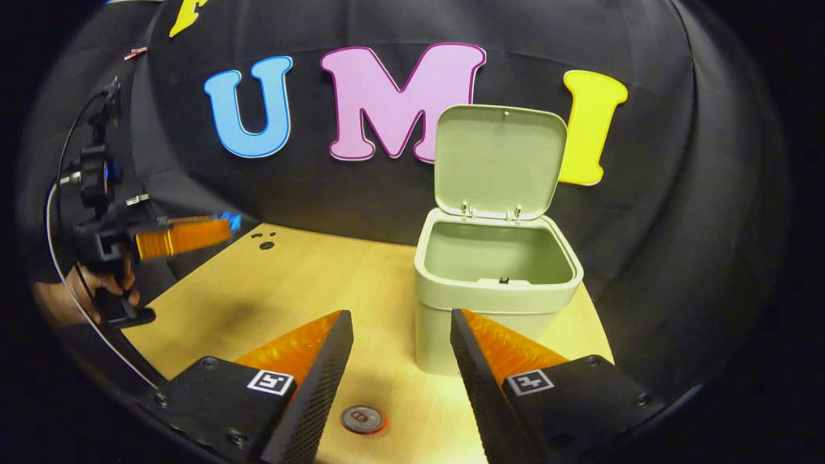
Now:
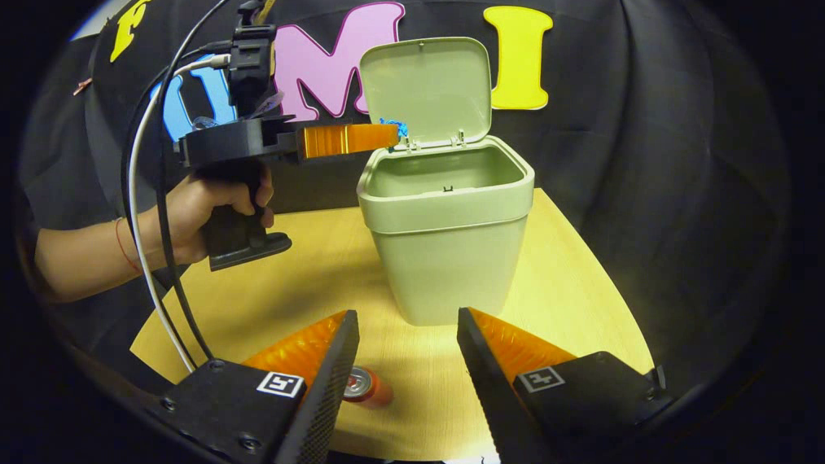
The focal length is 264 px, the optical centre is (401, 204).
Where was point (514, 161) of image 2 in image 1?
[564, 252]
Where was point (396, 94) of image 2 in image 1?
[467, 158]
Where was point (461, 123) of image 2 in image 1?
[521, 200]
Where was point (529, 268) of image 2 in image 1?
[542, 338]
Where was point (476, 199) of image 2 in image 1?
[526, 294]
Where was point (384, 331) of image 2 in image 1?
[396, 374]
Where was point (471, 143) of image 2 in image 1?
[524, 221]
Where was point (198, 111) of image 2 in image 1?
[251, 115]
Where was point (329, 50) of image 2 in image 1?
[400, 86]
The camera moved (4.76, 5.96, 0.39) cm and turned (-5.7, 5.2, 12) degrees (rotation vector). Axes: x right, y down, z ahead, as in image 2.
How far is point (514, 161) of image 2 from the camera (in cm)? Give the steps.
Match in image 1: (564, 252)
Lens distortion: too large to triangulate
Depth by eye ~ 30.1 cm
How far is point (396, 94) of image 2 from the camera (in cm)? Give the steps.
Match in image 1: (467, 158)
Lens distortion: too large to triangulate
Depth by eye ~ 35.5 cm
